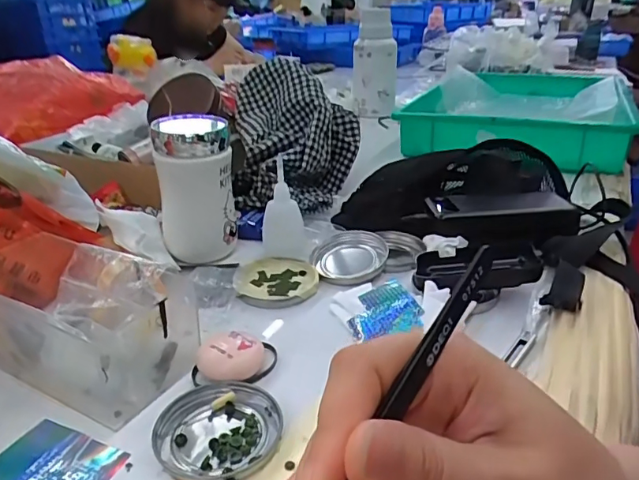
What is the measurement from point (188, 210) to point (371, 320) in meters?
0.223

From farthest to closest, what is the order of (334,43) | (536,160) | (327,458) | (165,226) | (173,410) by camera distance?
(334,43) > (536,160) > (165,226) > (173,410) > (327,458)

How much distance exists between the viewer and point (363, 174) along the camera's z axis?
3.396 feet

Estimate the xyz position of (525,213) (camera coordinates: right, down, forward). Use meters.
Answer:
(0.217, -0.028, 0.540)

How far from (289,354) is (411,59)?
6.682 ft

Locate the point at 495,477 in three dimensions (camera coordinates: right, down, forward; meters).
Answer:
(0.051, 0.068, 0.147)

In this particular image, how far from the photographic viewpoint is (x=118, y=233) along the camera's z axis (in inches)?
19.14

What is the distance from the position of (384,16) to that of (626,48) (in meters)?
1.953

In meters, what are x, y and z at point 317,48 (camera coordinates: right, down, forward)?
(-0.008, -0.780, 2.085)

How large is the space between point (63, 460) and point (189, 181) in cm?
26.9

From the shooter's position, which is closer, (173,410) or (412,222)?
(173,410)

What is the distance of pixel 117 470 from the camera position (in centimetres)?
30.6

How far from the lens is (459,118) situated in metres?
0.775

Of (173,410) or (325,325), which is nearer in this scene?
(173,410)

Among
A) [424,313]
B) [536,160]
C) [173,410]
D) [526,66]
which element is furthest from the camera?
[526,66]

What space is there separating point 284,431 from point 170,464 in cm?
7.2

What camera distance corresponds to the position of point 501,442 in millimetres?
162

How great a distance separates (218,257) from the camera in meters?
0.541

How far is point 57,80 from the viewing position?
29.79 inches

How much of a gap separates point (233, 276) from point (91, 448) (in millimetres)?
202

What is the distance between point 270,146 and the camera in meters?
0.624

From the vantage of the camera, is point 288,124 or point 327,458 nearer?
point 327,458

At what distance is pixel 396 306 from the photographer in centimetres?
42.1
